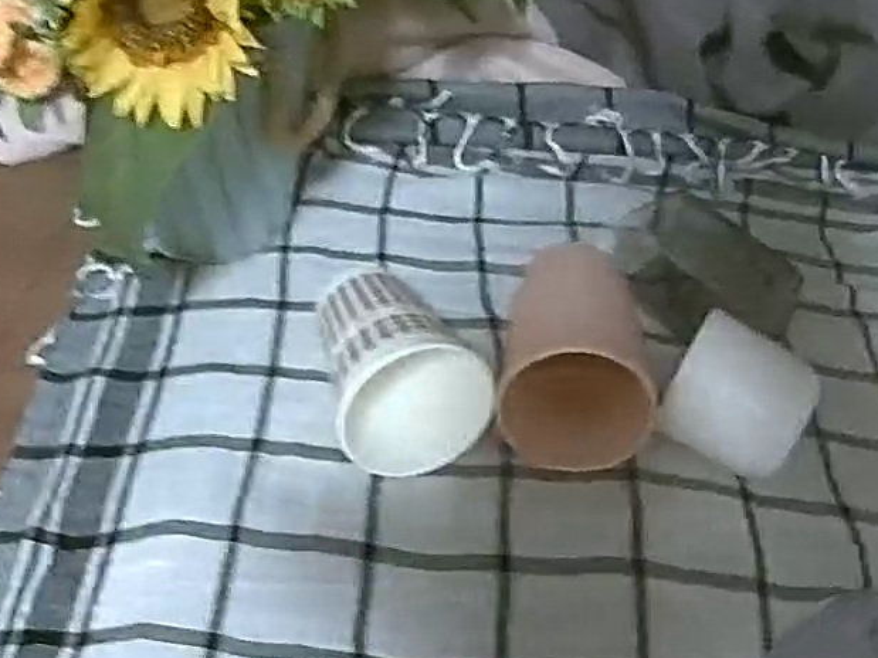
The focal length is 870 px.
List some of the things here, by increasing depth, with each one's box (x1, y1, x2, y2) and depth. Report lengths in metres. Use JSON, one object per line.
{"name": "white cup", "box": [657, 309, 820, 479], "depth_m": 0.368}
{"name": "white cup", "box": [316, 271, 495, 476], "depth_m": 0.391}
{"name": "brown paper cup", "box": [498, 242, 657, 472], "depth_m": 0.416}
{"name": "gray flower vase", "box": [152, 18, 322, 265], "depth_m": 0.491}

